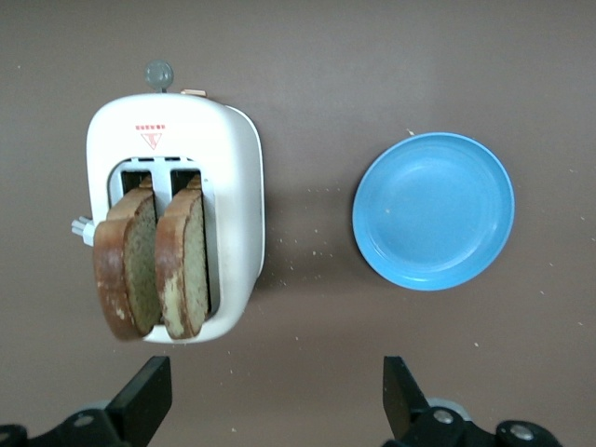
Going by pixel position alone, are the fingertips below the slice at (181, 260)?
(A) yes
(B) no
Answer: (A) yes
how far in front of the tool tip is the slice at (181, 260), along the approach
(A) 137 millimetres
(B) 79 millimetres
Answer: (B) 79 millimetres
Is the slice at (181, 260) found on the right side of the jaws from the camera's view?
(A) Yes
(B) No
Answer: (B) No
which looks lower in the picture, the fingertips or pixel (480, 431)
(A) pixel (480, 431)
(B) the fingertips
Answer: (A) pixel (480, 431)
